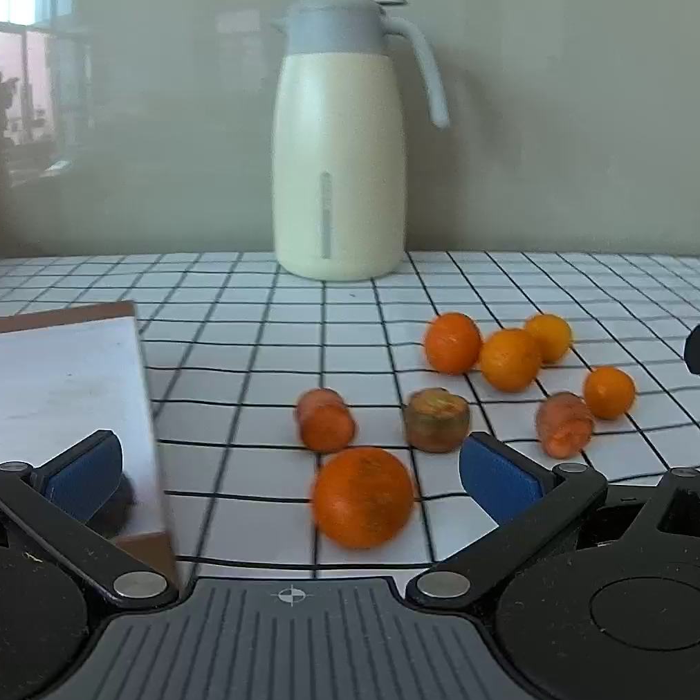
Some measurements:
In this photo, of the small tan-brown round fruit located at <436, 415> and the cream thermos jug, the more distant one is the cream thermos jug.
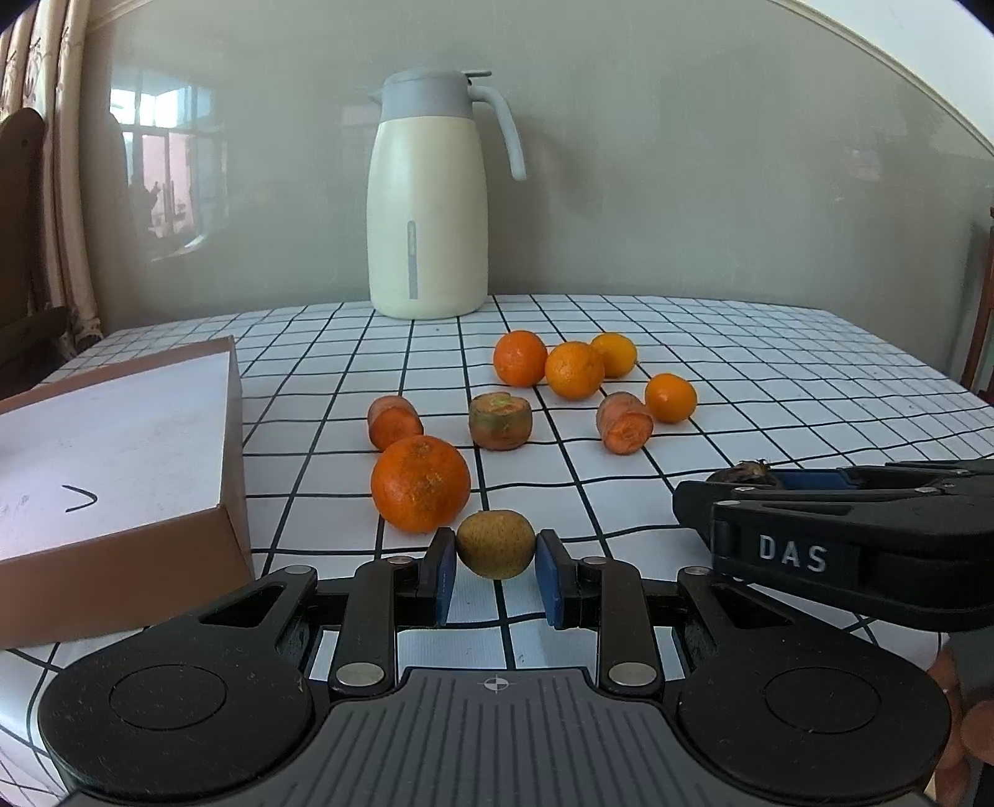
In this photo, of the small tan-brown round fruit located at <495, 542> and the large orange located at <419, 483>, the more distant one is the large orange.
